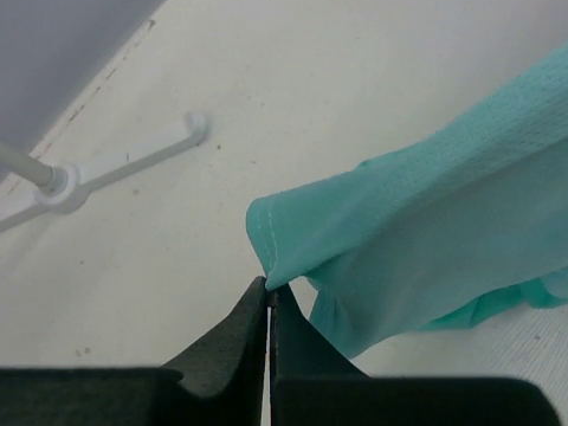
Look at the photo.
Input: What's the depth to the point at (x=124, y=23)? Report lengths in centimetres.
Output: Approximately 62.9 cm
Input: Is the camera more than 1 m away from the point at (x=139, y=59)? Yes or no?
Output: No
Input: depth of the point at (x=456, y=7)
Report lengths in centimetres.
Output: Approximately 53.8 cm
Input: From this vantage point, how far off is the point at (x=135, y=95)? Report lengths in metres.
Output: Approximately 0.586 m
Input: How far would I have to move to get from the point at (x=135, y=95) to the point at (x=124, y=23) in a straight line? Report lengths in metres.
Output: Approximately 0.118 m
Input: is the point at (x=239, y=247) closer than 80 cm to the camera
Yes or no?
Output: Yes
